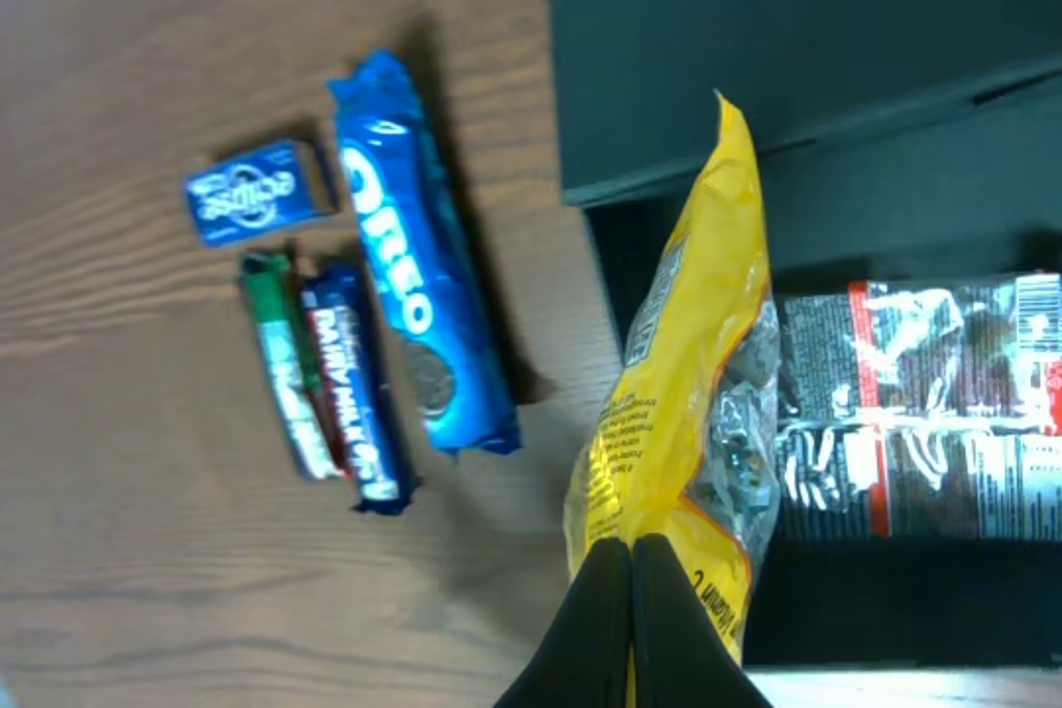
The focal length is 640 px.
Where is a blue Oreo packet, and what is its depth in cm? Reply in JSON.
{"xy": [394, 168], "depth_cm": 26.8}
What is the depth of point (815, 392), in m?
0.264
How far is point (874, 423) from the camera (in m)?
0.259
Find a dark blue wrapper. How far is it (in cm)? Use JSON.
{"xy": [337, 303], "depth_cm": 32.3}
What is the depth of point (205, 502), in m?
0.423
